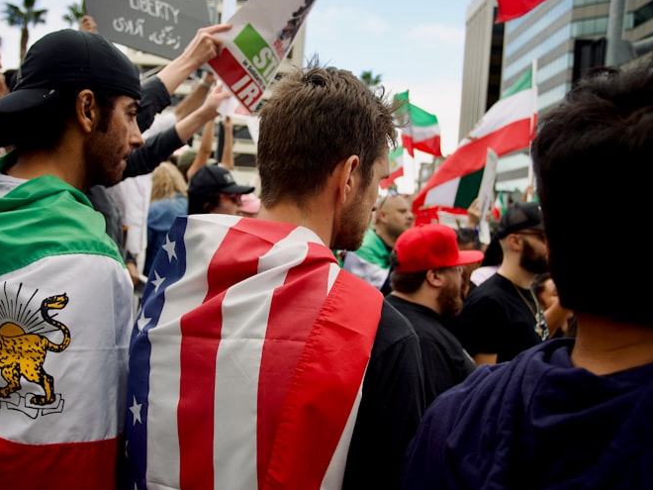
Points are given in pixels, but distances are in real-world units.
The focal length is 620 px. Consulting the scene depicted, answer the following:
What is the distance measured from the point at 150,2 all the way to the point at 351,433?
3606mm

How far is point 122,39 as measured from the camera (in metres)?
3.87

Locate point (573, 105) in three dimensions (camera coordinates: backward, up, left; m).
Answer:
(-1.07, 0.23, -0.41)

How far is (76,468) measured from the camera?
1481mm

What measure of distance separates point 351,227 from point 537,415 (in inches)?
33.1

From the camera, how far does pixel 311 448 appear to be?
1.36 meters

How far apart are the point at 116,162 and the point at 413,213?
5.36 m

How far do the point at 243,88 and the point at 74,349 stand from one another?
72.2 inches

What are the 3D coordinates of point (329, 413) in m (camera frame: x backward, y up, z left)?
(-1.37, -0.37, -0.01)

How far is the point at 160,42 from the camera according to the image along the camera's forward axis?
411 cm

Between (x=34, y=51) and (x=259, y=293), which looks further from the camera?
(x=34, y=51)

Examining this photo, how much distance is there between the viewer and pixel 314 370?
4.55 ft

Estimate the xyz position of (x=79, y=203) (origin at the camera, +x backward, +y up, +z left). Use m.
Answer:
(-1.75, 0.12, 0.72)

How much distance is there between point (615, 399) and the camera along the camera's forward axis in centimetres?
95

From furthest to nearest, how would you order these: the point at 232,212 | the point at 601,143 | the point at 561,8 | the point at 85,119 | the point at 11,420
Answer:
the point at 561,8, the point at 232,212, the point at 85,119, the point at 11,420, the point at 601,143

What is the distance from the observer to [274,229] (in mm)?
1597

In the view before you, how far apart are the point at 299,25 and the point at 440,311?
1.81 m

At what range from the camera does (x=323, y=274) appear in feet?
4.90

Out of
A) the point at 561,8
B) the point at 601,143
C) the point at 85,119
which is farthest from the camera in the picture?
the point at 561,8

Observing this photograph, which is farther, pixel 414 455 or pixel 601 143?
pixel 414 455

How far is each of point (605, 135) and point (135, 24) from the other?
3663 mm

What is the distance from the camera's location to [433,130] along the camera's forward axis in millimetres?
8775

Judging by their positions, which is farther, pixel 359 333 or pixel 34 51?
pixel 34 51
